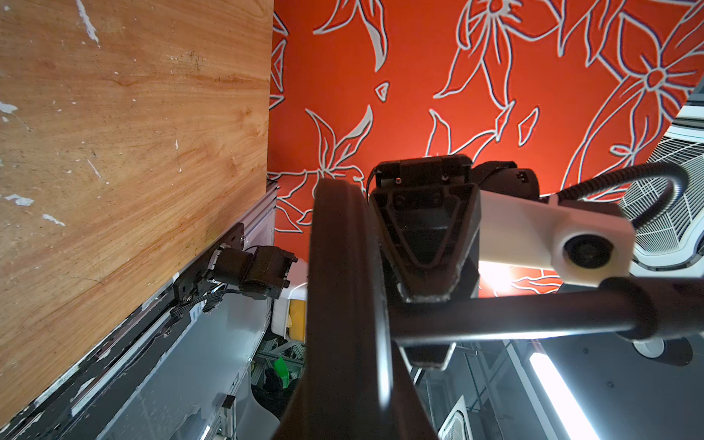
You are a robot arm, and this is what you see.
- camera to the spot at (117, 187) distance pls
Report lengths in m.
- Around 0.265 metres.
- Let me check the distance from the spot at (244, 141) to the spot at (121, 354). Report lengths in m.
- roughly 0.364 metres
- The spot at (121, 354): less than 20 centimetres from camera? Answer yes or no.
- no
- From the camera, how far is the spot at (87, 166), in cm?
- Depth: 23.2 centimetres.
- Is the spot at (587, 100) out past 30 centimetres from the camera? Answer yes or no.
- yes
